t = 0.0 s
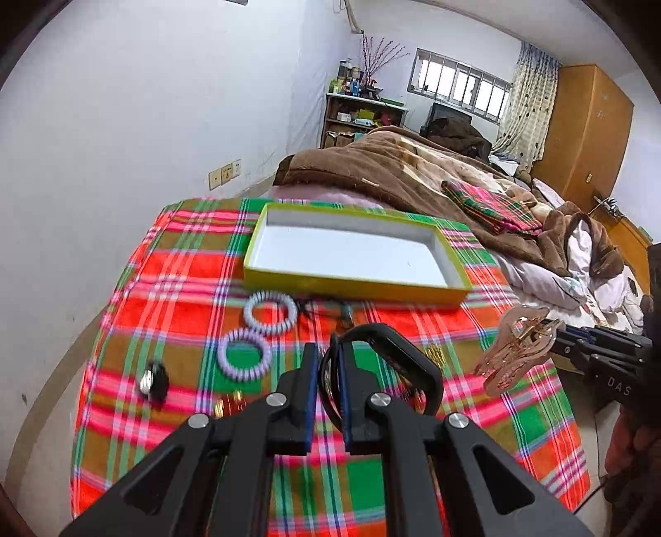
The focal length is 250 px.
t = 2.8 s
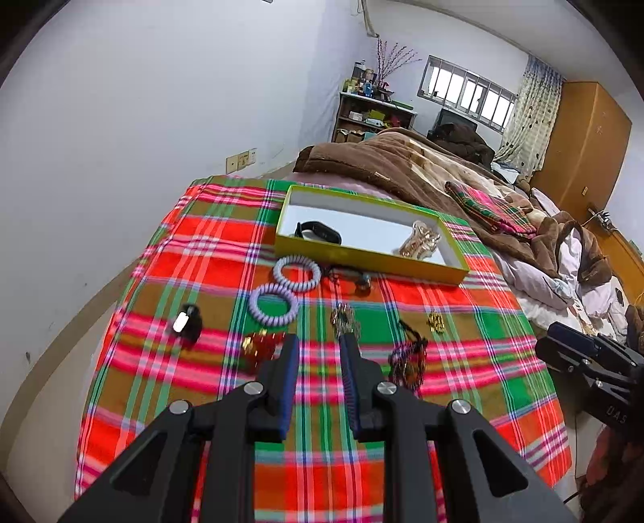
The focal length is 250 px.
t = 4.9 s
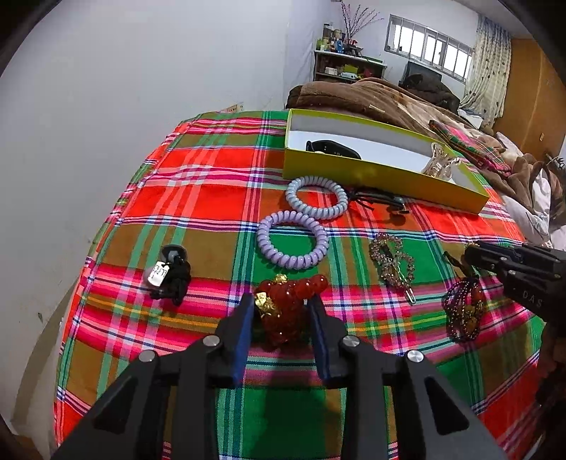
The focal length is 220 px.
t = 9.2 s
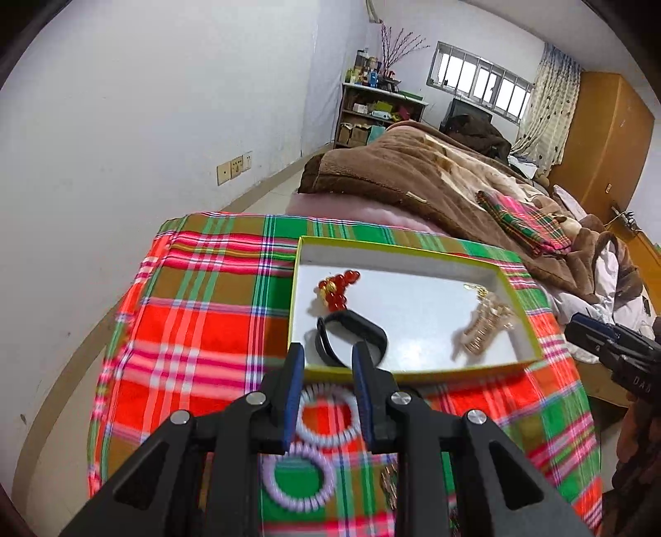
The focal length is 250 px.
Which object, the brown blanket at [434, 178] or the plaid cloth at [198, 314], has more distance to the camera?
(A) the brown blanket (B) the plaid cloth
A

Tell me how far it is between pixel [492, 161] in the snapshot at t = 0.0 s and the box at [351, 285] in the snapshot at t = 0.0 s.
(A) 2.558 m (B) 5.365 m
A

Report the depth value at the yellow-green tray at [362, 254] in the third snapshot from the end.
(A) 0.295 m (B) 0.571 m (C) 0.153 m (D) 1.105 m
A

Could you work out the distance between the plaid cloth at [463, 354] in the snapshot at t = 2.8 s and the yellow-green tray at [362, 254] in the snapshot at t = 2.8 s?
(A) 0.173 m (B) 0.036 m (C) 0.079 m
A

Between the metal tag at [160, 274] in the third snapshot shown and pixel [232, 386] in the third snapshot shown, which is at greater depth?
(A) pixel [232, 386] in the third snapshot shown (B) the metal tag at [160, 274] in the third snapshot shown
B

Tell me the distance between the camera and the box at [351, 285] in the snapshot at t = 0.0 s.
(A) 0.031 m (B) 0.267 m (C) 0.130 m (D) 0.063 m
B

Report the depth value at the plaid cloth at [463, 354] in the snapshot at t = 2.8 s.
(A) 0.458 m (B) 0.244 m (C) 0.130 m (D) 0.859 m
B

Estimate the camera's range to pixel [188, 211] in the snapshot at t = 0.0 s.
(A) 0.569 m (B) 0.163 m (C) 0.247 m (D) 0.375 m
D

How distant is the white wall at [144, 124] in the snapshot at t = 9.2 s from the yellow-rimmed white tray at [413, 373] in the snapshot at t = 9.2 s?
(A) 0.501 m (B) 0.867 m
B

